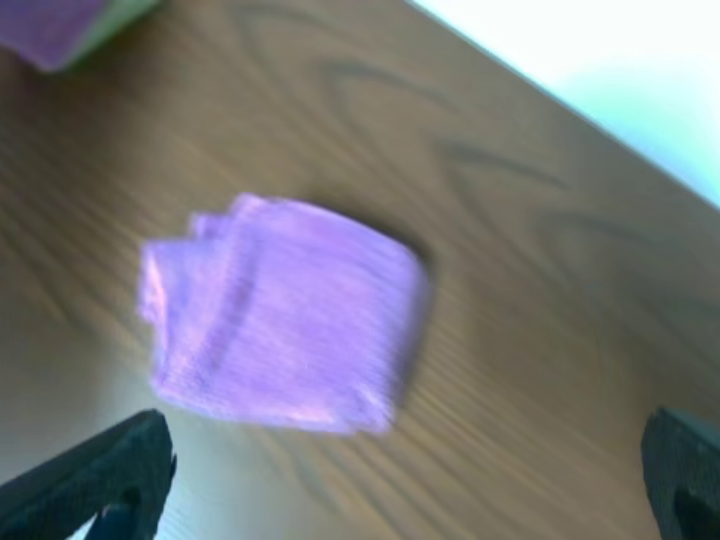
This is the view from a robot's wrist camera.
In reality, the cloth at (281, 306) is 176 mm wide.
